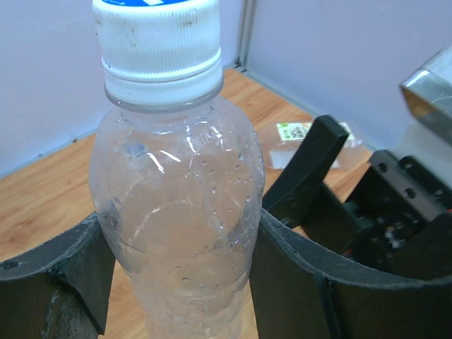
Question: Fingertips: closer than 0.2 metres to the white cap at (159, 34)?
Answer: Yep.

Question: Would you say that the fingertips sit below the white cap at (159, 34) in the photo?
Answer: Yep.

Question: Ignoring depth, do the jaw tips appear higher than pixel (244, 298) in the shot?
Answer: Yep.

